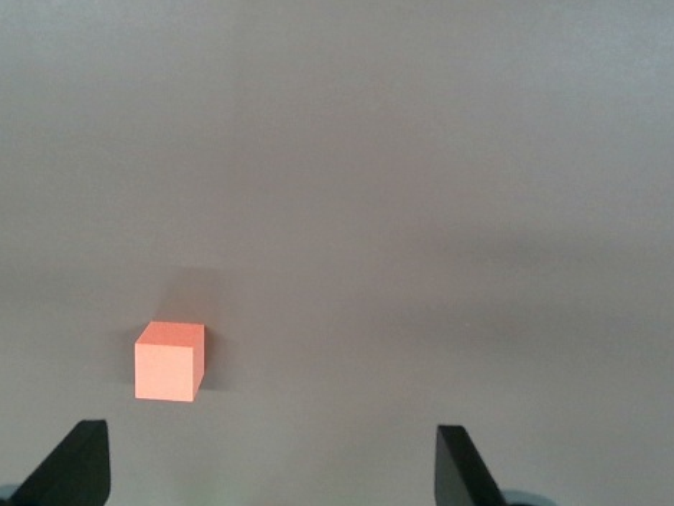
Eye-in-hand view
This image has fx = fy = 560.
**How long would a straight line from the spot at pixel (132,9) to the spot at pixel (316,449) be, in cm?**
52.3 centimeters

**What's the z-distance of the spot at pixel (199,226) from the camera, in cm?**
58.5 centimeters

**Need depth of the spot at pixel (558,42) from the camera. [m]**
0.546 meters

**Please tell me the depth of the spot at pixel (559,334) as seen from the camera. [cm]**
63.9 centimeters

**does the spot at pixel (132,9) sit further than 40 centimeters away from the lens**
yes

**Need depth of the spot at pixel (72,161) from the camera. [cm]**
55.9 centimeters

